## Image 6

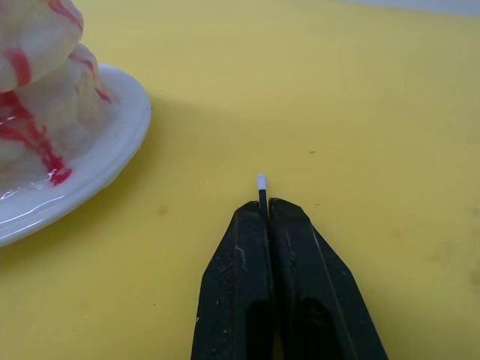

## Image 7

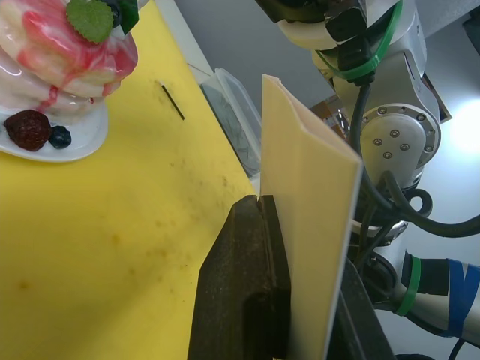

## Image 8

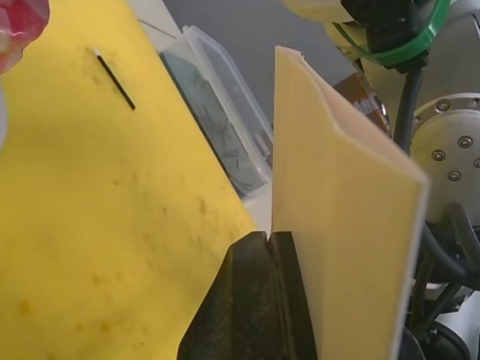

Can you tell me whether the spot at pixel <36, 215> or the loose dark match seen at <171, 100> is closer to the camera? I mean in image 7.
spot at pixel <36, 215>
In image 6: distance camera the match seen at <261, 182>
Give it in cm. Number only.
10.8
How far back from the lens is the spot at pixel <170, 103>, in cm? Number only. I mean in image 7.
35.4
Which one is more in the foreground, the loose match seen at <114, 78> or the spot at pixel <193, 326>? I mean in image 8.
spot at pixel <193, 326>
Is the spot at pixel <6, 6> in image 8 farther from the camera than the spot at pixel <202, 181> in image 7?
no
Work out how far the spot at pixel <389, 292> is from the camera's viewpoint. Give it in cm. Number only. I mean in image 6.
8.3
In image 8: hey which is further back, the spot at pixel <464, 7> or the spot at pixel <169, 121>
spot at pixel <169, 121>
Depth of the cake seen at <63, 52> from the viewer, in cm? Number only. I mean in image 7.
13.0
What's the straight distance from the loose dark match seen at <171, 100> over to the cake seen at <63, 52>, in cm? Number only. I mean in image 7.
23.2
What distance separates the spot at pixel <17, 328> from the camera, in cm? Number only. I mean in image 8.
16.5
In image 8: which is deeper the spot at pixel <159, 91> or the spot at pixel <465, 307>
spot at pixel <159, 91>
